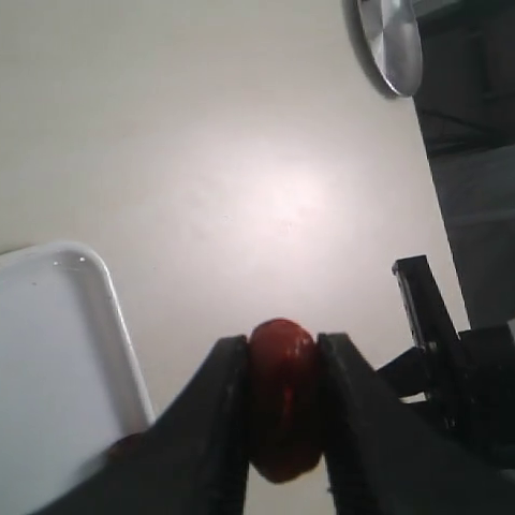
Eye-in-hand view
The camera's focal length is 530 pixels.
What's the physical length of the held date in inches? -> 1.3
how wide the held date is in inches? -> 0.5
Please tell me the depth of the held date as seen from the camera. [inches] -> 4.1
